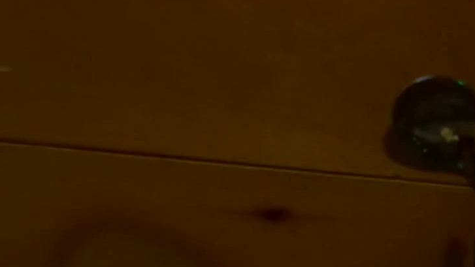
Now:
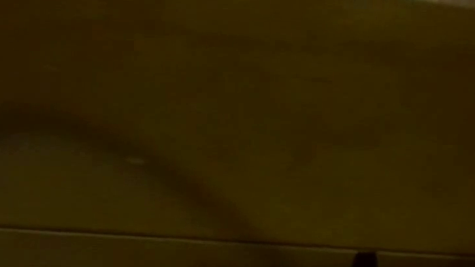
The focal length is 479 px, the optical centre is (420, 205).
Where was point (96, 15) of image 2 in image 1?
out of view
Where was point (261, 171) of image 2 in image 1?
[114, 85]
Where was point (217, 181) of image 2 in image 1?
[77, 93]
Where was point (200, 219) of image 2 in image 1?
[65, 129]
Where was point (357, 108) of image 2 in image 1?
[191, 30]
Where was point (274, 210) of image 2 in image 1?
[130, 122]
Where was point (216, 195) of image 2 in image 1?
[78, 106]
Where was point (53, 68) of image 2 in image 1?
out of view
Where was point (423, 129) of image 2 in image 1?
[249, 51]
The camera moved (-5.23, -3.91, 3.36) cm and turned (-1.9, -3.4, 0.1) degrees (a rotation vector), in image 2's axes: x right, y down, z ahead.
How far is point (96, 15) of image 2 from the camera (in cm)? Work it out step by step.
Same point in image 1: out of view, so can't triangulate
Estimated depth: about 11.8 cm
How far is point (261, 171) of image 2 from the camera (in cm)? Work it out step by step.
Same point in image 1: (114, 85)
Lens distortion: small
With the camera's turn undone = (114, 85) rotated by (1.9, 3.4, -0.1) degrees = (150, 73)
Parallax in x = 150 - 261 = -111 px
Pixels from centre = 150 - 420 = -270 px
Depth = (focal length * move right - pixels from centre * move ahead) / parallax = (479 * (-5.23) - (-270) * 3.36) / (-111) = (-2505.17 - (-907.2)) / (-111) = -1597.97 / (-111) = 14.4 cm
